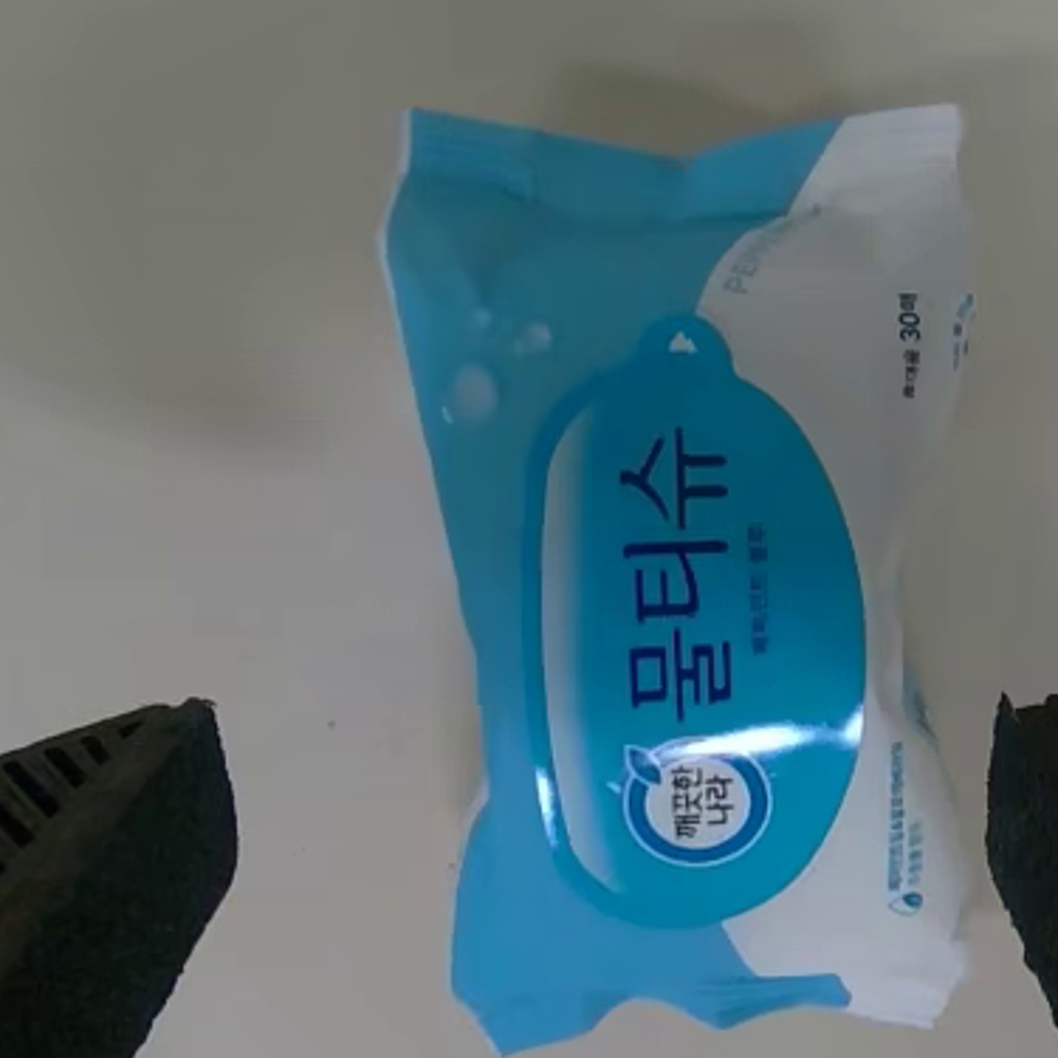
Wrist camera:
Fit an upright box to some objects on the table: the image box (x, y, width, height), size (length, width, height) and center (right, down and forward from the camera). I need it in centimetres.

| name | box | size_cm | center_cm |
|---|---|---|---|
| blue wet wipes pack | [384, 107, 592, 945] | [13.9, 7.8, 6.0] | [2.5, 1.0, 17.3] |

